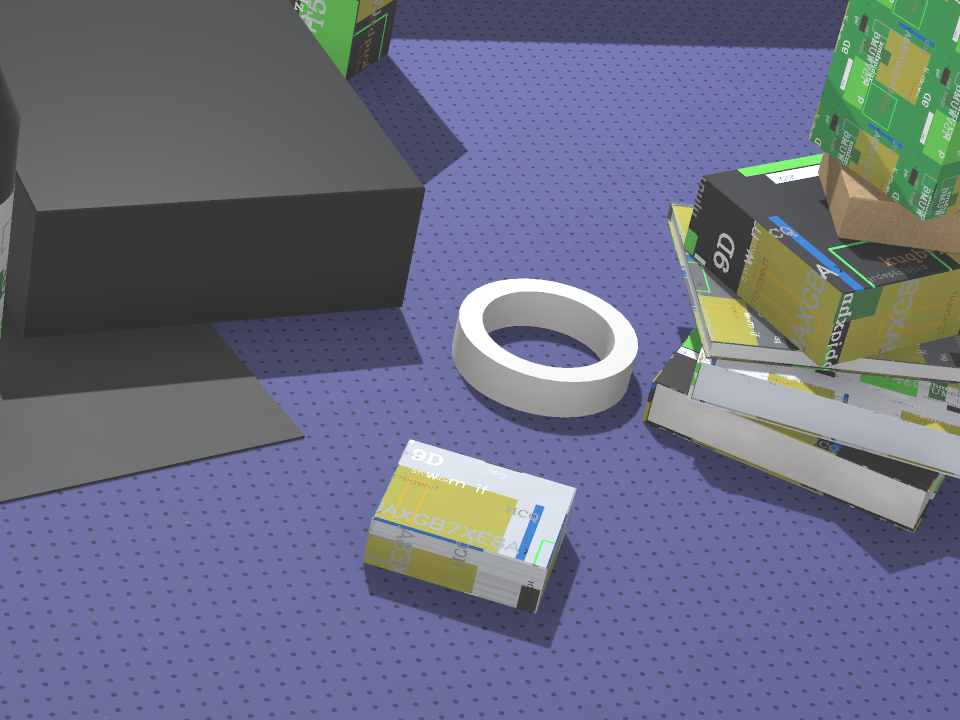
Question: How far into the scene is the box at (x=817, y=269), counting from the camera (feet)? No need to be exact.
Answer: ~4 feet

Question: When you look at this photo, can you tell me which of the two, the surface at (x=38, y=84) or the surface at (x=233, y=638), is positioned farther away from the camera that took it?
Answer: the surface at (x=38, y=84)

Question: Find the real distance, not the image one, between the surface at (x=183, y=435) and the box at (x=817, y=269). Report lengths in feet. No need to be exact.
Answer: ~1 foot

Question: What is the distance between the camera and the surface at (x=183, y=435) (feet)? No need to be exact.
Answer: ~4 feet

